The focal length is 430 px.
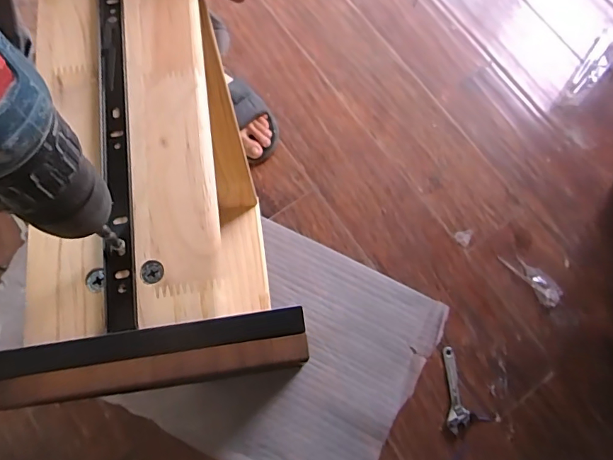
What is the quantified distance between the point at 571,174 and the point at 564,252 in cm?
16.7

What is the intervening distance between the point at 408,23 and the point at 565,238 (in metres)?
0.566

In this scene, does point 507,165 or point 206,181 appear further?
point 507,165

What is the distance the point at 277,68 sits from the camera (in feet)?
2.986

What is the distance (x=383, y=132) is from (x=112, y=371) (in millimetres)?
760

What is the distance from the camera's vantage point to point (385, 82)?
917 mm

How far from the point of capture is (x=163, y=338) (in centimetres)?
25.0

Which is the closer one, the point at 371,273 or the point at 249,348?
the point at 249,348

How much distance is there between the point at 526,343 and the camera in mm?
778

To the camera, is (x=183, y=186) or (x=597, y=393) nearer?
(x=183, y=186)

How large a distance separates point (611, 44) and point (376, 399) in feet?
2.863

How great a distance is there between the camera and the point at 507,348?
778 millimetres

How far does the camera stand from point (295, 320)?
24.9cm

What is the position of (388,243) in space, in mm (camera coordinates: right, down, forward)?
(157, 25, 834)

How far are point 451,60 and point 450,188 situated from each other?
11.69 inches

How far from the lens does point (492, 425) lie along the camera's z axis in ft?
2.415

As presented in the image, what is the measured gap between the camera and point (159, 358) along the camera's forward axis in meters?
0.243

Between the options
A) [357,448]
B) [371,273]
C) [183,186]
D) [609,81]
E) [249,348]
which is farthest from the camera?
[609,81]

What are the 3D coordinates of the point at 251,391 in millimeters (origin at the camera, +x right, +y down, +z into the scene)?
(-97, 286, 767)

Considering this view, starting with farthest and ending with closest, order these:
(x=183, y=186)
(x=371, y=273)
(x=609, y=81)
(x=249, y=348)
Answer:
(x=609, y=81) > (x=371, y=273) > (x=183, y=186) > (x=249, y=348)

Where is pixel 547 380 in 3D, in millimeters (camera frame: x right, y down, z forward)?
(424, 265, 763)

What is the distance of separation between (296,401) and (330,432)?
7.5 centimetres

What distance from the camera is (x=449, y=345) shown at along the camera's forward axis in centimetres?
78.2
